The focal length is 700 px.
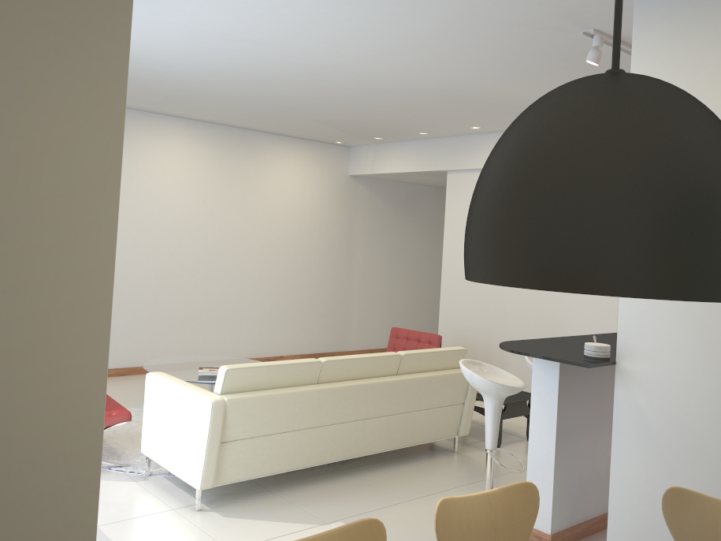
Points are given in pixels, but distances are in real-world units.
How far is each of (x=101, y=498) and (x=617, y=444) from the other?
10.6 feet

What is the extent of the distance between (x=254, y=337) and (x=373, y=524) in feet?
24.6

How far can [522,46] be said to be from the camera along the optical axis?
4.77 m

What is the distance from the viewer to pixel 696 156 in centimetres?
121

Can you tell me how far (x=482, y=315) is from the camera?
28.3 feet

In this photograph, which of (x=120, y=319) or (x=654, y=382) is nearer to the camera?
(x=654, y=382)

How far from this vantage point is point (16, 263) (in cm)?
215

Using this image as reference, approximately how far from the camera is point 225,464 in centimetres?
457

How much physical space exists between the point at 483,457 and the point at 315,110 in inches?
158

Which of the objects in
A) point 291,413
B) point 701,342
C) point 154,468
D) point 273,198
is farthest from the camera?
point 273,198

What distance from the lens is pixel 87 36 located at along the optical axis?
2230 mm

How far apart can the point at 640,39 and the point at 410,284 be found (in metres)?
8.00

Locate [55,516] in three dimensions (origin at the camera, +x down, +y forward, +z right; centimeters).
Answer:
(79, 230, -98)

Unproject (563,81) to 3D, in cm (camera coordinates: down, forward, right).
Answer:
(-156, 569, 168)

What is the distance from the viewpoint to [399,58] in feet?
17.3

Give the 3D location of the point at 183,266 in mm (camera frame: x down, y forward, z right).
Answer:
(-59, 8838, -2239)

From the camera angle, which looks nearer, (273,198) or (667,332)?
(667,332)

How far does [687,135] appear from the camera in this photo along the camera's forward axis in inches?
48.2

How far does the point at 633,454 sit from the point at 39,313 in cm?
298

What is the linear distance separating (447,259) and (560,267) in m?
7.88

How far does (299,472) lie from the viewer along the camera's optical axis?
5387 millimetres

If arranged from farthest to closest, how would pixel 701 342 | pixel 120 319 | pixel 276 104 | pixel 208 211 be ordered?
pixel 208 211, pixel 120 319, pixel 276 104, pixel 701 342

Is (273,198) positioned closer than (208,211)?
No
